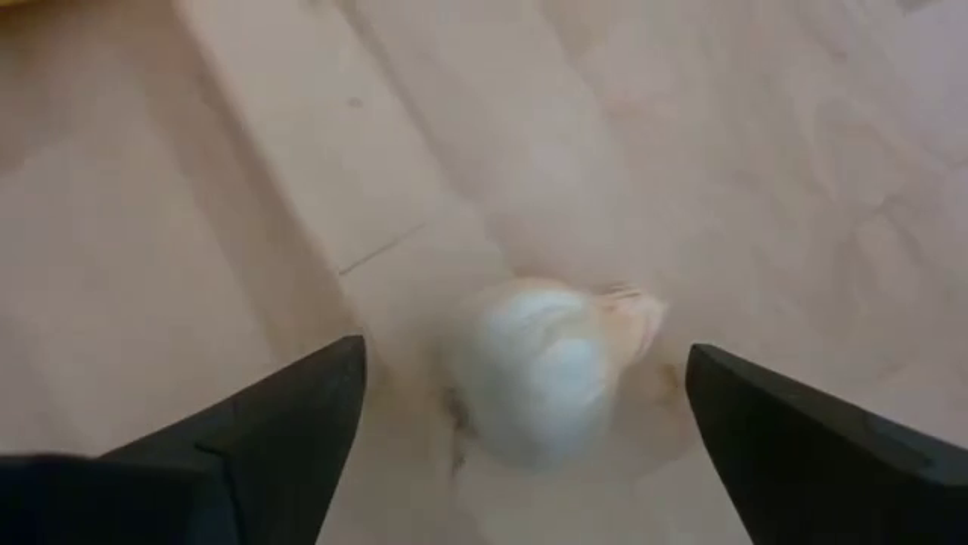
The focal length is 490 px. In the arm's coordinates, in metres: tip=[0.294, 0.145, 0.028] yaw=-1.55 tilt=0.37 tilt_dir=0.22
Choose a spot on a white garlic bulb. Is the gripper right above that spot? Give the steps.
White garlic bulb: pixel (546, 339)
Going straight down, the gripper lands at: (533, 354)
Offset right in the picture ≈ 0.003 m
Offset up in the picture ≈ 0.004 m
Picture right, in the arm's axes = (cos(yaw), sin(yaw)) = (cos(-1.55), sin(-1.55)) = (0.021, -1.000)
Picture up, in the arm's axes = (-sin(yaw), cos(yaw)) = (1.000, 0.021)
Move = offset right * picture right + offset up * picture up = 0.003 * (0.021, -1.000) + 0.004 * (1.000, 0.021) = (0.004, -0.003) m
New position = tip + move = (0.294, 0.145) + (0.004, -0.003) = (0.298, 0.142) m
Length of the move = sqrt(0.004^2 + (-0.003)^2) = 0.005 m
Lined up (within 0.02 m)? 0.005 < 0.02, so yes
